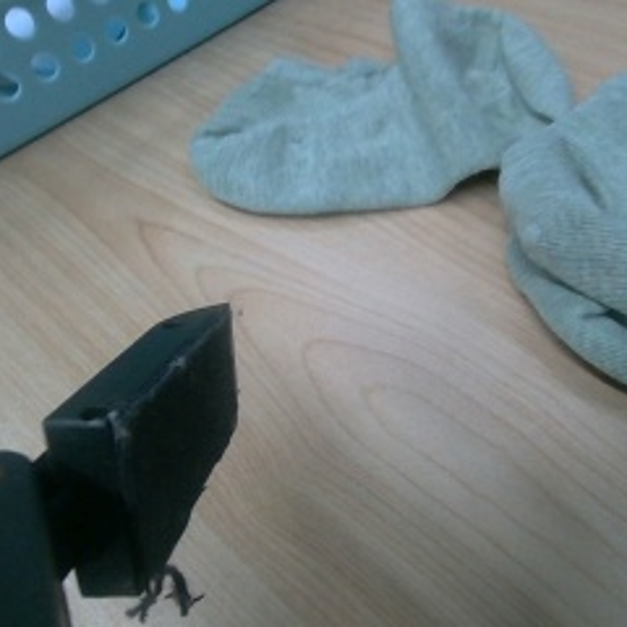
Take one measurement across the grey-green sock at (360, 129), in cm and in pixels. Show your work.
Actual span: about 12.6 cm
Opposite edges: (220, 201), (538, 38)
Span in the image = sqrt((538 - 220)^2 + (201 - 38)^2) = 357 px
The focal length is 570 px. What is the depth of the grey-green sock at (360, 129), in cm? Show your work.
Depth = focal length * actual span / span in the image = 570 * 12.6 / 357 = 20.1 cm
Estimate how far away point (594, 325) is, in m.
0.131
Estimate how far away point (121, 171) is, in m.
0.198
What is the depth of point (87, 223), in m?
0.183
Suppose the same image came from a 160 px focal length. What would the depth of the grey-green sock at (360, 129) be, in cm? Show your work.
Depth = focal length * actual span / span in the image = 160 * 12.6 / 357 = 5.6 cm
